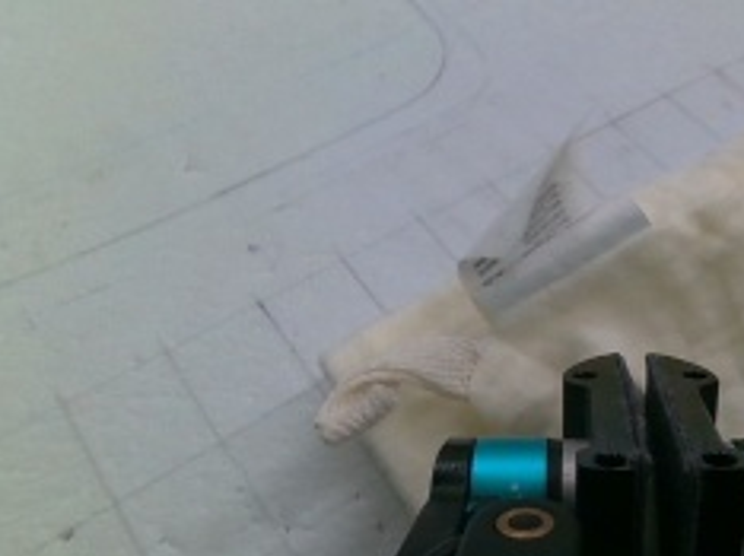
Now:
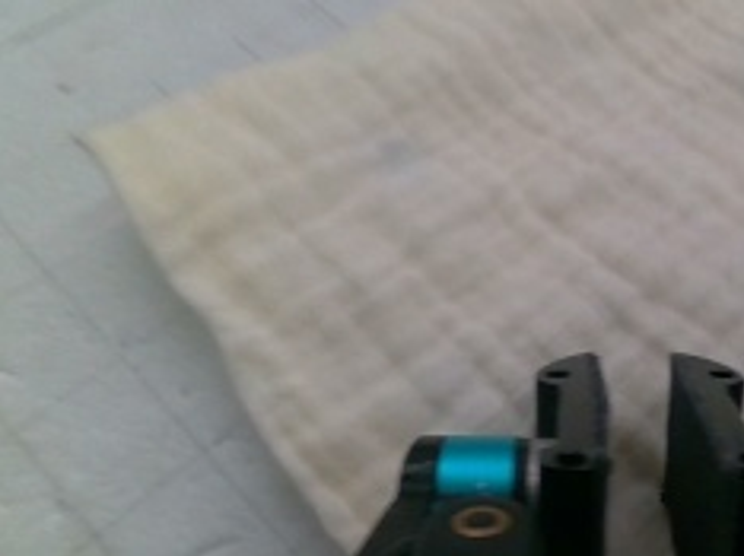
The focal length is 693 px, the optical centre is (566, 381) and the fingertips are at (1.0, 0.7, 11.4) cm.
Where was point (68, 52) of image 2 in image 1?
[259, 209]
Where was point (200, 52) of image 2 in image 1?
[381, 225]
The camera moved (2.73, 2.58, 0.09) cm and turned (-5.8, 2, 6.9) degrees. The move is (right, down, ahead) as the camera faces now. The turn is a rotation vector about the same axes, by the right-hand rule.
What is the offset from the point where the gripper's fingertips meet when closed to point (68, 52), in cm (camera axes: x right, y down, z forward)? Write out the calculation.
Match in image 1: (259, 209)
Lens distortion: small
With the camera's turn undone = (259, 209) rotated by (5.8, -2, -6.9) degrees = (197, 171)
Disparity in x = 197 - 68 = 129 px
Pixels from centre = 197 - 566 = -369 px
Depth = (focal length · move right - pixels from centre · move ahead) / disparity = (693 · 2.73 - (-369) · 0.09) / 129 = (1891.89 - (-33.21)) / 129 = 1925.1 / 129 = 14.9 cm
Right of the camera ≈ -10.8 cm
Down from the camera ≈ -7.2 cm
From the fingertips = (right, down, depth) - fingertips = (-10.8, -7.2, 14.9) - (1.0, 0.7, 11.4) = (-11.8, -7.9, 3.5) cm
Would the fingertips close on that exact spot? no
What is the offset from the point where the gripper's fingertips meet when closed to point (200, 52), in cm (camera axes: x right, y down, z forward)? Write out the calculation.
Match in image 1: (381, 225)
Lens distortion: small
With the camera's turn undone = (381, 225) rotated by (5.8, -2, -6.9) degrees = (327, 173)
Disparity in x = 327 - 200 = 127 px
Pixels from centre = 327 - 566 = -239 px
Depth = (focal length · move right - pixels from centre · move ahead) / disparity = (693 · 2.73 - (-239) · 0.09) / 127 = (1891.89 - (-21.51)) / 127 = 1913.4 / 127 = 15.1 cm
Right of the camera = (x - centre x) · depth / focal length = (200 - 566) · 15.1 / 693 = -8.0 cm
Down from the camera = (y - centre y) · depth / focal length = (52 - 381) · 15.1 / 693 = -7.2 cm
From the fingertips = (right, down, depth) - fingertips = (-8.0, -7.2, 15.1) - (1.0, 0.7, 11.4) = (-9.0, -7.9, 3.7) cm
Would the fingertips close on that exact spot? no
